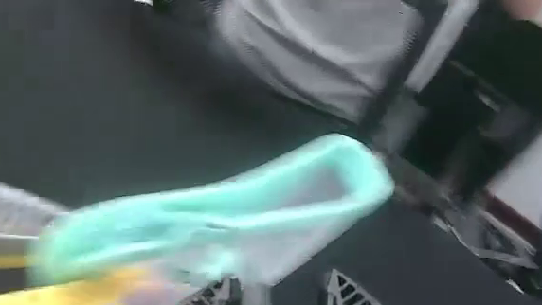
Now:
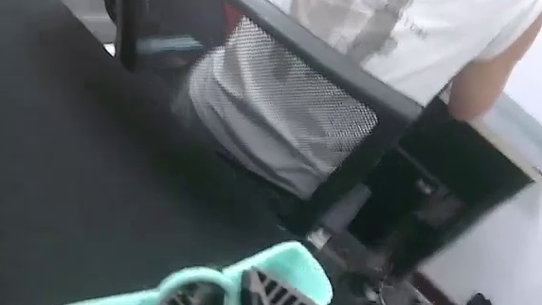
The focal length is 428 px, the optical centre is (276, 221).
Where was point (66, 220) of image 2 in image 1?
[131, 152]
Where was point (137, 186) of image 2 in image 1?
[188, 114]
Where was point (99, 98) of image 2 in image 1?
[141, 36]
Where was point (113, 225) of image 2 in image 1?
[172, 153]
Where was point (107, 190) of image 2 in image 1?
[162, 121]
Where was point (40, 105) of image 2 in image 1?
[88, 50]
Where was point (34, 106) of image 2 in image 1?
[83, 52]
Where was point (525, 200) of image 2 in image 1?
out of view
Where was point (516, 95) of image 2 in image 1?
out of view
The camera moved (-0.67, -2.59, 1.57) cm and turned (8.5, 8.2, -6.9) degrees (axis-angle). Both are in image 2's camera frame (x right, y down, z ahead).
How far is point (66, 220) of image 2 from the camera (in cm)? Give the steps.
Match in image 1: (131, 152)
Lens distortion: small
With the camera's turn undone = (131, 152) rotated by (-8.5, -8.2, 6.9) degrees = (68, 192)
Disparity in y = 192 - 220 = -28 px
Pixels from centre = 192 - 221 = -29 px
Depth = (focal length · move down - pixels from centre · move ahead) / disparity = (428 · (-2.59) - (-29) · 1.57) / (-28) = (-1108.52 - (-45.53)) / (-28) = -1062.99 / (-28) = 38.0 cm
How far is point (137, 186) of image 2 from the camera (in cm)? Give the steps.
Match in image 1: (188, 114)
Lens distortion: small
With the camera's turn undone = (188, 114) rotated by (-8.5, -8.2, 6.9) degrees = (135, 163)
Disparity in y = 163 - 186 = -23 px
Pixels from centre = 163 - 221 = -58 px
Depth = (focal length · move down - pixels from centre · move ahead) / disparity = (428 · (-2.59) - (-58) · 1.57) / (-23) = (-1108.52 - (-91.06)) / (-23) = -1017.46 / (-23) = 44.2 cm
